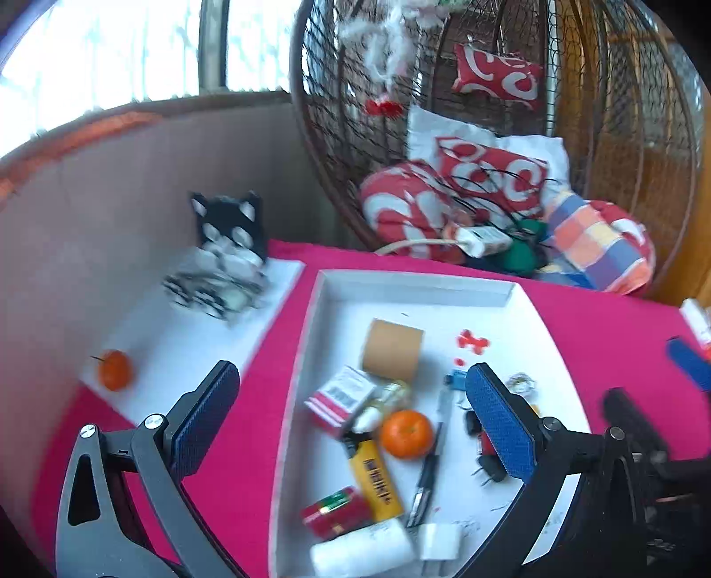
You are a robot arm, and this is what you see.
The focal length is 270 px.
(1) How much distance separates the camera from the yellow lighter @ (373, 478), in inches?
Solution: 6.4 inches
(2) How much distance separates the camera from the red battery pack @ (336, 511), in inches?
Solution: 5.3 inches
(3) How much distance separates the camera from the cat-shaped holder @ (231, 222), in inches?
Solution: 12.4 inches
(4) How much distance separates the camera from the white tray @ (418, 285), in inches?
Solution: 12.6 inches
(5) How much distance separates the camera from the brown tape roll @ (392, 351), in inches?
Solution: 8.6 inches
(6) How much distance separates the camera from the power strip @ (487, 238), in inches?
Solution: 16.7 inches
